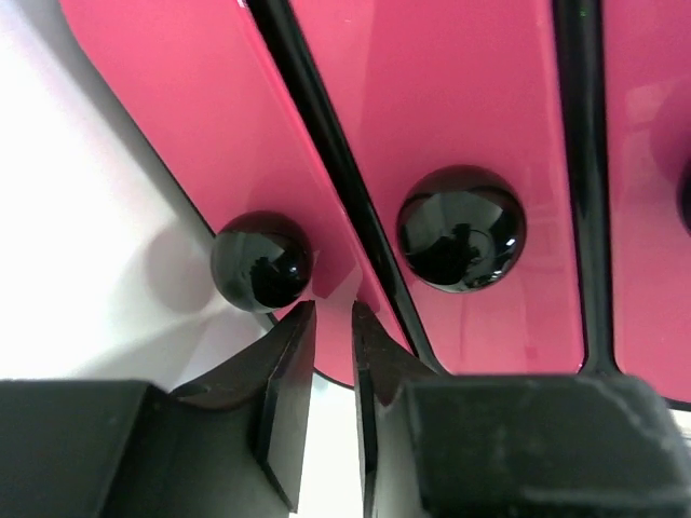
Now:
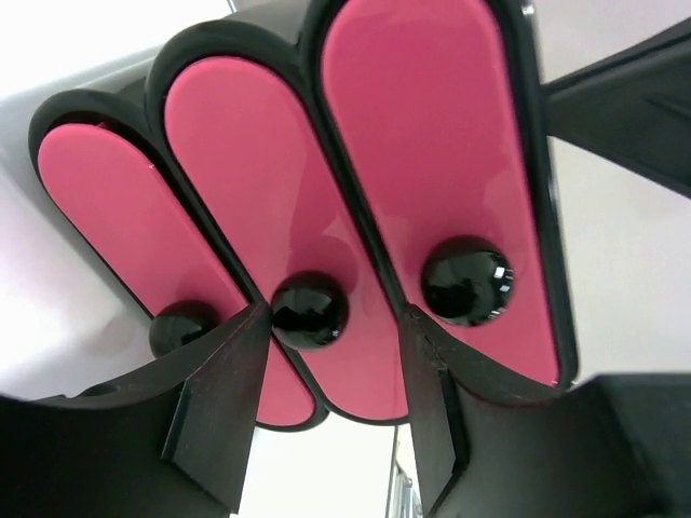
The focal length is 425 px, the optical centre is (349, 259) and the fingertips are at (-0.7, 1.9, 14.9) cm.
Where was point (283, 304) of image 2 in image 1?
[422, 220]
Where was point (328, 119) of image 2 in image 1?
out of view
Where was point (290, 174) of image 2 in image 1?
out of view
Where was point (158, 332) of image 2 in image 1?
[222, 255]
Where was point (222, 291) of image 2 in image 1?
[314, 199]
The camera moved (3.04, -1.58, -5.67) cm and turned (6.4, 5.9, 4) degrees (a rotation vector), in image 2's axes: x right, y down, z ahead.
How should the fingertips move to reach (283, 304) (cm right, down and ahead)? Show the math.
Same point in image 1: (422, 220)
Lens distortion: small
With the camera's turn undone = (422, 220) rotated by (-6.4, -5.9, -4) degrees = (376, 264)
Parallax in x = 376 - 283 = 93 px
Pixels from centre = 376 - 349 = 27 px
Depth = (focal length · move right - pixels from centre · move ahead) / parallax = (425 · 3.04 - 27 · (-5.67)) / 93 = (1292 - (-153.09)) / 93 = 1445.09 / 93 = 15.5 cm
Right of the camera = (x - centre x) · depth / focal length = (283 - 349) · 15.5 / 425 = -2.4 cm
Down from the camera = (y - centre y) · depth / focal length = (304 - 259) · 15.5 / 425 = 1.6 cm
From the fingertips = (right, down, depth) - fingertips = (-2.4, 1.6, 15.5) - (-0.7, 1.9, 14.9) = (-1.7, -0.3, 0.6) cm
Is that point where the fingertips would close? maybe
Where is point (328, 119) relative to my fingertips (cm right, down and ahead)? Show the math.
Same point in image 1: out of view, so can't triangulate
Estimated depth ≈ 12.9 cm
Right of the camera = (x - centre x) · depth / focal length = (328 - 349) · 12.9 / 425 = -0.6 cm
Down from the camera = (y - centre y) · depth / focal length = (119 - 259) · 12.9 / 425 = -4.2 cm
From the fingertips = (right, down, depth) - fingertips = (-0.6, -4.2, 12.9) - (-0.7, 1.9, 14.9) = (0.1, -6.1, -2.0) cm
Is that point where the fingertips would close? no
